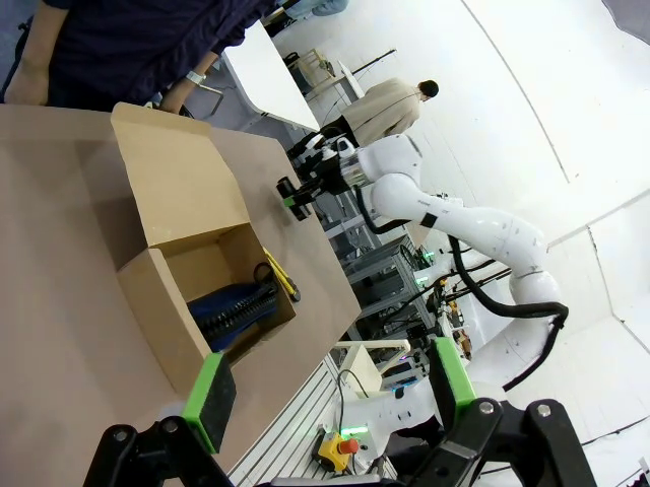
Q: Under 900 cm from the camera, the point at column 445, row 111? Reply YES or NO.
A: YES
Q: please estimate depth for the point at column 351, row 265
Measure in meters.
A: Its depth is about 2.962 m.
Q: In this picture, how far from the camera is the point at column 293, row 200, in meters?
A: Approximately 0.899 m.
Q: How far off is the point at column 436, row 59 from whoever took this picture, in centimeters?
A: Around 366.3 cm.
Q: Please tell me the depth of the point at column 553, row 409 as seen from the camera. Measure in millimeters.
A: The point at column 553, row 409 sits about 86 mm away.
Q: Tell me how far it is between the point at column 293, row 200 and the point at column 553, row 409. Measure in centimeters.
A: Straight line: 84.3 cm.
